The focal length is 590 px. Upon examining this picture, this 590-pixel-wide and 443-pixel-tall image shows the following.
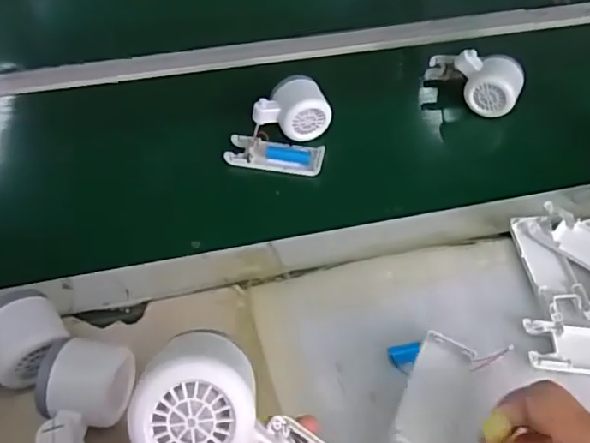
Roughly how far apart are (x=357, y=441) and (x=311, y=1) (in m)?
0.818

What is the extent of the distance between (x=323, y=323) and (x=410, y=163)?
28.7 centimetres

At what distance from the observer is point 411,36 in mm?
855

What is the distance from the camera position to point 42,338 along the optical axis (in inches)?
17.98

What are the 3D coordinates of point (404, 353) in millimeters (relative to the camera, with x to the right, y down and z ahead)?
(87, 104, 475)

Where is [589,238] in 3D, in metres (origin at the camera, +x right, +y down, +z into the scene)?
(0.264, 0.015, 0.531)

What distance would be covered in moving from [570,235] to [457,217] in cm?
10.0

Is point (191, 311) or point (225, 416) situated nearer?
point (225, 416)

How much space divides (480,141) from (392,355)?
1.140 ft

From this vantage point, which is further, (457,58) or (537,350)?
(457,58)

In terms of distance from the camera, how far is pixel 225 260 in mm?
546

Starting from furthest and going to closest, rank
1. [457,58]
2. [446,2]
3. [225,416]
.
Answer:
[446,2] > [457,58] > [225,416]

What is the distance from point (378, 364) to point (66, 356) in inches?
9.26

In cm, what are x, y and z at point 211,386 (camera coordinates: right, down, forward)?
(-3.8, 7.5, 27.6)

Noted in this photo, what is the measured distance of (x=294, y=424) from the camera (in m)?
0.310

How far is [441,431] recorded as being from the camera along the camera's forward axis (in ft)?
1.390

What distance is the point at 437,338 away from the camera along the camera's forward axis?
44.1cm

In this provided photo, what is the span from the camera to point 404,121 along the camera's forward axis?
0.696m

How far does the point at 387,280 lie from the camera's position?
516 mm

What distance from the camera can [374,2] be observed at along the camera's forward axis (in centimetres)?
104.9

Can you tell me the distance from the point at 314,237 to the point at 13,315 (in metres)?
0.266

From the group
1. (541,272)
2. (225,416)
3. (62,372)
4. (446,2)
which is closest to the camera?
(225,416)

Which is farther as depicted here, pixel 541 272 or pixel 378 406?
pixel 541 272
